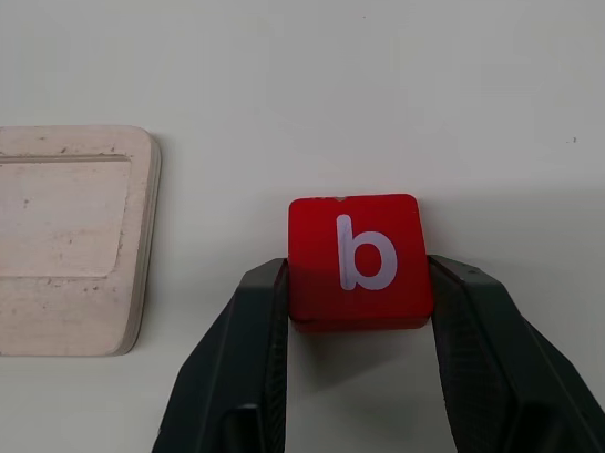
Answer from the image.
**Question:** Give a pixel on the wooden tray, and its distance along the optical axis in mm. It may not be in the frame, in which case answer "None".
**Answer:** column 53, row 244, 107 mm

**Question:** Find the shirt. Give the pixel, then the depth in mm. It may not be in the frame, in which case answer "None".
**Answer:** None

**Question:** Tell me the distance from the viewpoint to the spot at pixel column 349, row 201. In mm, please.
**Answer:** about 98 mm

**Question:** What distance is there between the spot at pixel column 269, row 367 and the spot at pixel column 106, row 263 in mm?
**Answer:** about 59 mm

